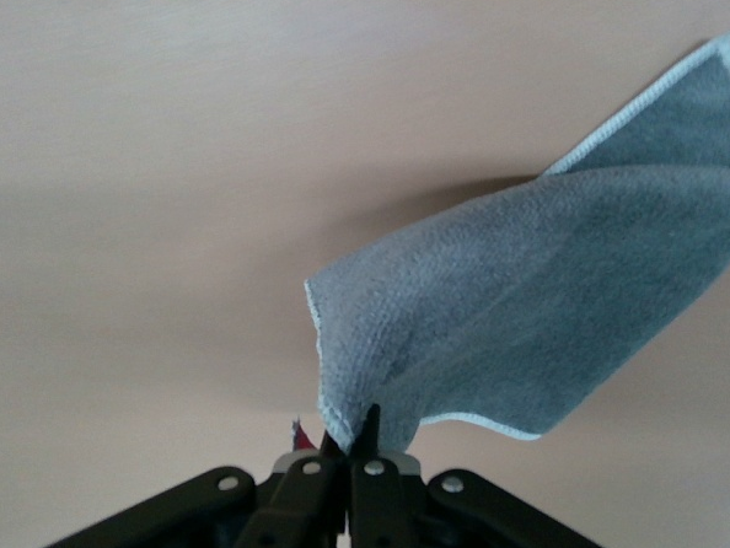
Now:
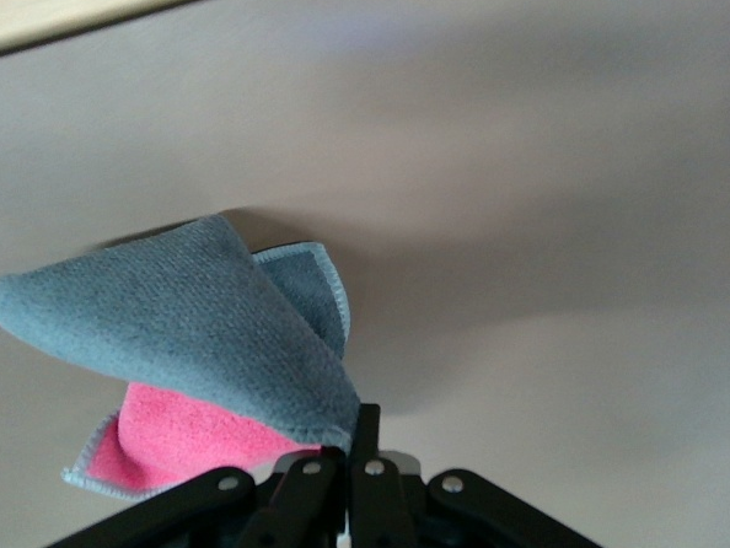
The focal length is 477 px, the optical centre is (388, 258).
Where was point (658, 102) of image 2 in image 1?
out of view
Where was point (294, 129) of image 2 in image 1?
[558, 3]
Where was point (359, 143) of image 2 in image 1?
[613, 27]
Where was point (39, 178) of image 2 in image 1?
[304, 8]
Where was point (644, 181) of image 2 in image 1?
out of view
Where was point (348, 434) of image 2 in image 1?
on the gripper
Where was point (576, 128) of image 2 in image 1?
out of view
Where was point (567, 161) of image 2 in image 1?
out of view
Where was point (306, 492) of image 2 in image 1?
on the gripper
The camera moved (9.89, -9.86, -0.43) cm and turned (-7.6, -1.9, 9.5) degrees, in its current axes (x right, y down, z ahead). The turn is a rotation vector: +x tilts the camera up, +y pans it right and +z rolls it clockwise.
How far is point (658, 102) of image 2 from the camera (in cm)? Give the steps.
Match in image 1: out of view, so can't triangulate
Depth by eye ≈ 18.9 cm
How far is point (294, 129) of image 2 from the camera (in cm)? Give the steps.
Match in image 1: (558, 3)
Lens distortion: small
Corrected for the turn = (558, 3) rotated by (7.6, 1.9, -9.5) degrees = (538, -118)
Shift in y = -118 - 129 = -247 px
Pixels from centre = -118 - 258 = -376 px
Depth = (focal length * move down - pixels from centre * move ahead) / shift = (477 * (-9.86) - (-376) * (-0.43)) / (-247) = (-4703.22 - 161.68) / (-247) = -4864.9 / (-247) = 19.7 cm
